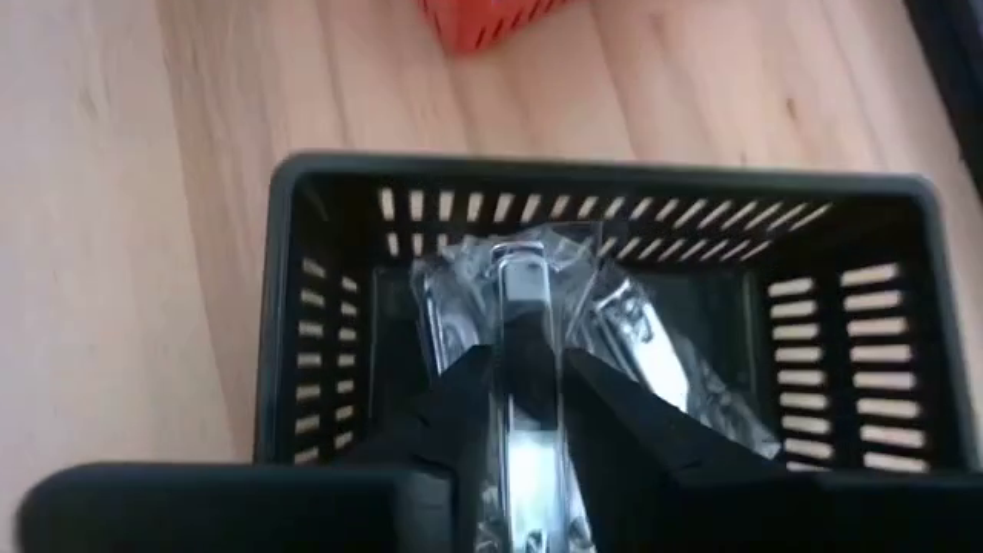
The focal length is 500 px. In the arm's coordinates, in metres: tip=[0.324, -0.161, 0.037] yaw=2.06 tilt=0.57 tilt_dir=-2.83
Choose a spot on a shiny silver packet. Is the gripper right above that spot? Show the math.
Shiny silver packet: at (522, 332)
Where the gripper would land: (536, 365)
Error right in the picture ≈ -0.004 m
Error up in the picture ≈ 0.007 m
Picture right, in the arm's axes = (cos(yaw), sin(yaw)) = (cos(2.06), sin(2.06)) = (-0.470, 0.883)
Picture up, in the arm's axes = (-sin(yaw), cos(yaw)) = (-0.883, -0.470)
Move = error right × picture right + error up × picture up = -0.004 × (-0.470, 0.883) + 0.007 × (-0.883, -0.470) = (-0.004, -0.007) m
Goal = tip + move = (0.324, -0.161) + (-0.004, -0.007) = (0.320, -0.168) m
Length of the move = √((-0.004)² + (-0.007)²) = 0.008 m
Lined up (within 0.02 m)? 0.008 < 0.02, so yes
